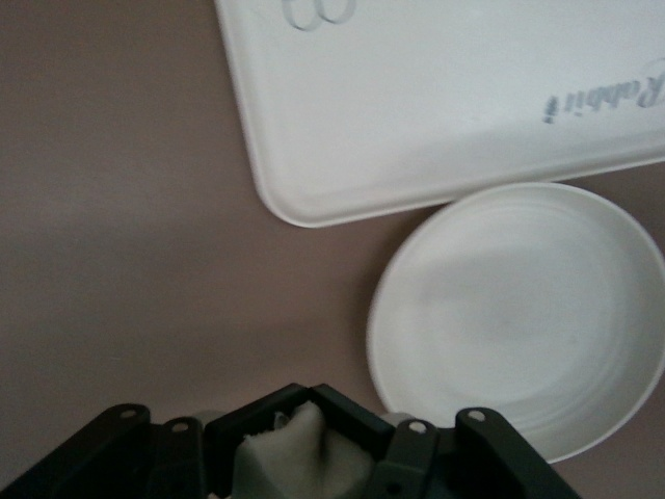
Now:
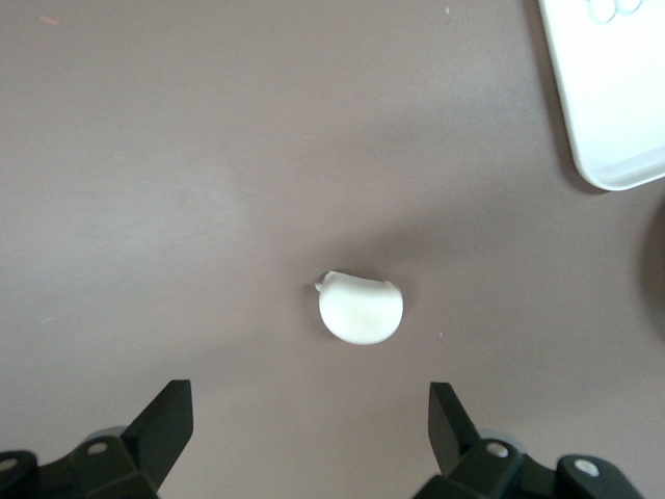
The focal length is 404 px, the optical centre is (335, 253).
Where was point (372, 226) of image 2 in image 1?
[24, 223]
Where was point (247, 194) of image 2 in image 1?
out of view
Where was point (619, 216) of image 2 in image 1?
[320, 254]
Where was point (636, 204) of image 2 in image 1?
[341, 243]
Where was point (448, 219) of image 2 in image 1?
[112, 229]
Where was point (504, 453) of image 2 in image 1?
on the gripper
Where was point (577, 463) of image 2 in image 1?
on the gripper
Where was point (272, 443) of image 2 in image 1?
out of view
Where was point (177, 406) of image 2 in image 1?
on the gripper
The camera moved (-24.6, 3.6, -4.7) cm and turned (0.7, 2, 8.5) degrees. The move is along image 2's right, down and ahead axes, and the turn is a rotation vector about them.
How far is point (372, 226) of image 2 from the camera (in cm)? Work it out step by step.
In image 1: (24, 223)
Lens distortion: small
With the camera's turn undone = (24, 223) rotated by (-0.7, -2, -8.5) degrees = (0, 276)
Disparity in x = 0 - 372 = -372 px
Pixels from centre = 0 - 335 = -335 px
Depth = (focal length * move right - pixels from centre * move ahead) / disparity = (404 * (-24.6) - (-335) * (-4.7)) / (-372) = (-9938.4 - 1574.5) / (-372) = -11512.9 / (-372) = 30.9 cm
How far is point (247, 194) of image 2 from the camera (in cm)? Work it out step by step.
In image 1: out of view, so can't triangulate
Depth by eye: about 29.6 cm
